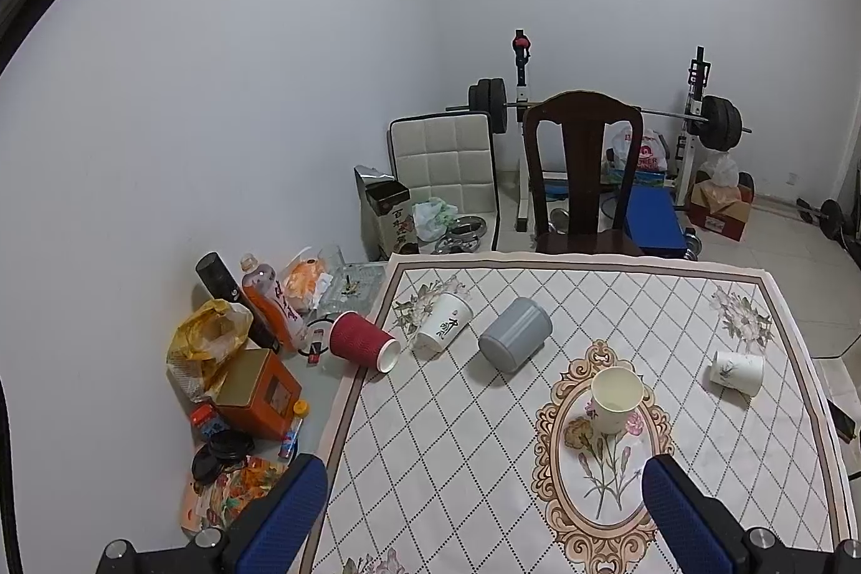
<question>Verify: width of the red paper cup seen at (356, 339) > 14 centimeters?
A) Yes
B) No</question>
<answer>B</answer>
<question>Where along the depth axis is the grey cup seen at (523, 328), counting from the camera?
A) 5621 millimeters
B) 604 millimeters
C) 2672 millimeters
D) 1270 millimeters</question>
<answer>B</answer>
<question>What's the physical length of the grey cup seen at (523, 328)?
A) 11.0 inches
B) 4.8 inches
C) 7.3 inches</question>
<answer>B</answer>
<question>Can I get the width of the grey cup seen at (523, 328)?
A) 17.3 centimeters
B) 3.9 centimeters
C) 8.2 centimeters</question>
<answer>C</answer>
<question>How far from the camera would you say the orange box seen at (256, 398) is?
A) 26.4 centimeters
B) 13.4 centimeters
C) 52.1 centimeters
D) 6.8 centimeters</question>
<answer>C</answer>
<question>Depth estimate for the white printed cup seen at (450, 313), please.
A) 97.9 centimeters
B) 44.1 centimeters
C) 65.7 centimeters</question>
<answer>C</answer>
